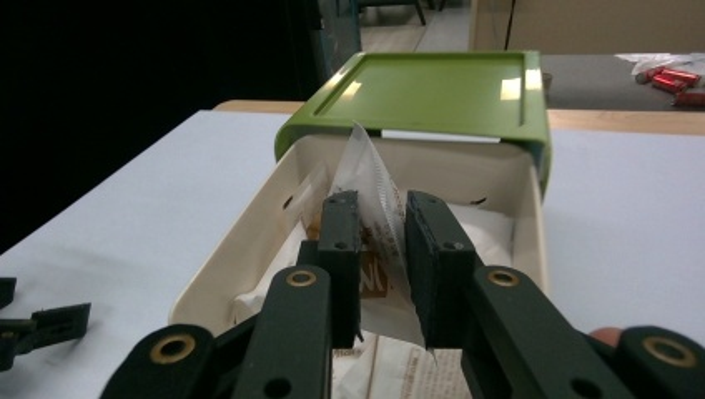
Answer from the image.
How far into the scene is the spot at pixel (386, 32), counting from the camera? About 279.1 centimeters.
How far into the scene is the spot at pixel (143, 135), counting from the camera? About 104.6 centimeters.
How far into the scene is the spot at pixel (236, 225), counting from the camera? About 17.2 centimeters.
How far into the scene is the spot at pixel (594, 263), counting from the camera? About 26.0 centimeters.
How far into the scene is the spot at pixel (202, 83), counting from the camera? About 123.3 centimeters.
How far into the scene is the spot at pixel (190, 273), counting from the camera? About 30.5 centimeters.
